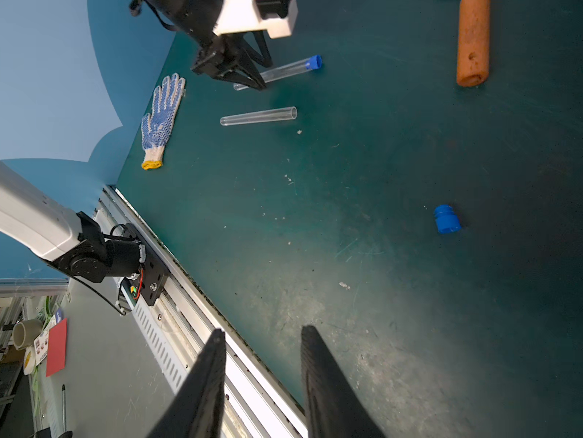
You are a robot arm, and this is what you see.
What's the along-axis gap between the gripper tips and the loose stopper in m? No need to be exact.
The forward offset of the loose stopper from the gripper's fingertips along the approach axis is 0.12 m.
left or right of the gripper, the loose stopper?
Relative to the gripper, the loose stopper is on the right.
